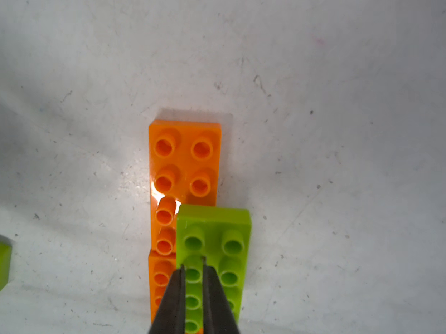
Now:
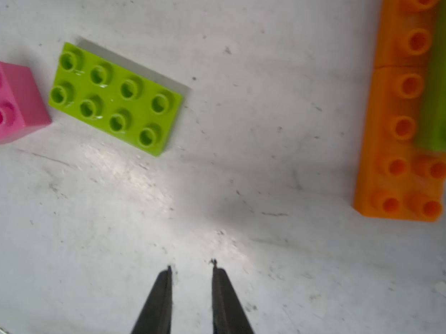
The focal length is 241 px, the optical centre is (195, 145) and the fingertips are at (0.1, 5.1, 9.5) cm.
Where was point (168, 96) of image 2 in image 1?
out of view
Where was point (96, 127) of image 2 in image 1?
out of view
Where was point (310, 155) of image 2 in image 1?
[119, 289]
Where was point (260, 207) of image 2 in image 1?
[90, 320]
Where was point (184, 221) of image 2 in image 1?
[37, 327]
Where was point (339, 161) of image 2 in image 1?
[141, 294]
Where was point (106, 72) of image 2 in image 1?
out of view
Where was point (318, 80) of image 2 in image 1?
[112, 240]
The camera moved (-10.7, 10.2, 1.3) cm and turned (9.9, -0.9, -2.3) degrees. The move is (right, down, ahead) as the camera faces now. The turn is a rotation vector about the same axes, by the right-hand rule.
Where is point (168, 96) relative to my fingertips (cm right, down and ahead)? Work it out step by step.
In image 1: out of view, so can't triangulate
Depth by eye ≈ 11.7 cm
Right of the camera = (x − centre x) × depth / focal length = (168 − 195) × 11.7 / 241 = -1.3 cm
Down from the camera = (y − centre y) × depth / focal length = (96 − 145) × 11.7 / 241 = -2.4 cm
From the fingertips = (right, down, depth) − fingertips = (-1.3, -2.4, 11.7) − (0.1, 5.1, 9.5) = (-1.4, -7.5, 2.2) cm
Between the fingers? no
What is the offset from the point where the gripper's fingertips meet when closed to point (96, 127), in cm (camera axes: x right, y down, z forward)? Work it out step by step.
In image 1: out of view, so can't triangulate
Depth by eye ≈ 12.2 cm
Right of the camera = (x − centre x) × depth / focal length = (96 − 195) × 12.2 / 241 = -5.0 cm
Down from the camera = (y − centre y) × depth / focal length = (127 − 145) × 12.2 / 241 = -0.9 cm
From the fingertips = (right, down, depth) − fingertips = (-5.0, -0.9, 12.2) − (0.1, 5.1, 9.5) = (-5.1, -6.0, 2.7) cm
Between the fingers? no
